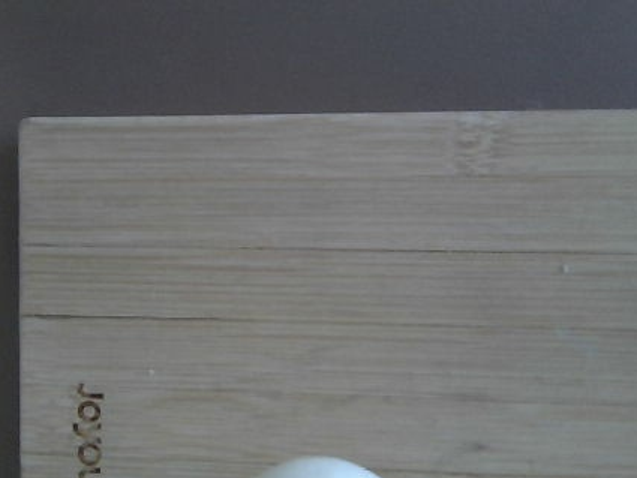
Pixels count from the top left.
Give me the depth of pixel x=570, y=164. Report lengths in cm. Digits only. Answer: 21.2
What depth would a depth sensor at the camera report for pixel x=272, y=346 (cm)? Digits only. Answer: 21.5
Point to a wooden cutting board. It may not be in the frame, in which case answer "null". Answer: x=382, y=282
